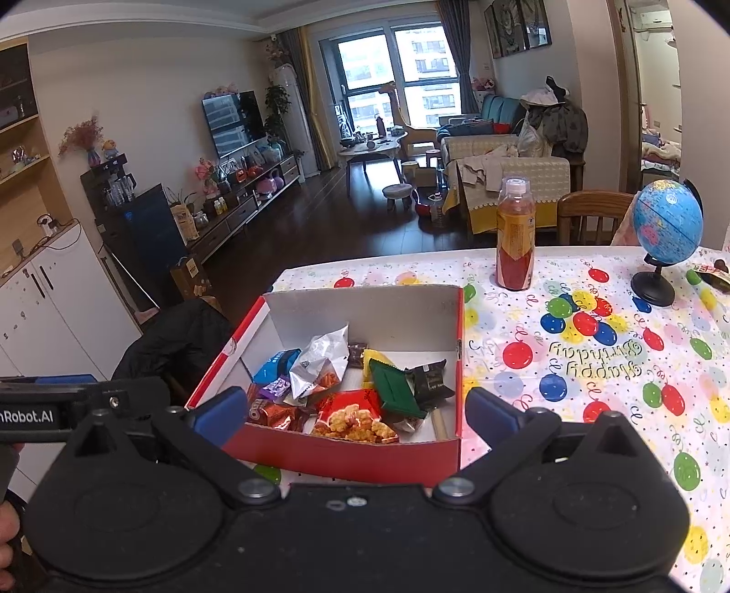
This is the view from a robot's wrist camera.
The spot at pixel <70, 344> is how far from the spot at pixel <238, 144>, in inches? 115.2in
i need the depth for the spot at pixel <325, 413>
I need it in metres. 0.341m
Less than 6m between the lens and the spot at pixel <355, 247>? yes
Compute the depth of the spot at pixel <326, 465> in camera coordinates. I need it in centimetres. 31.1cm
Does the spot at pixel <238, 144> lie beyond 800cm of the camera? no
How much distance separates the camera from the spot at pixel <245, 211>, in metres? 3.080m
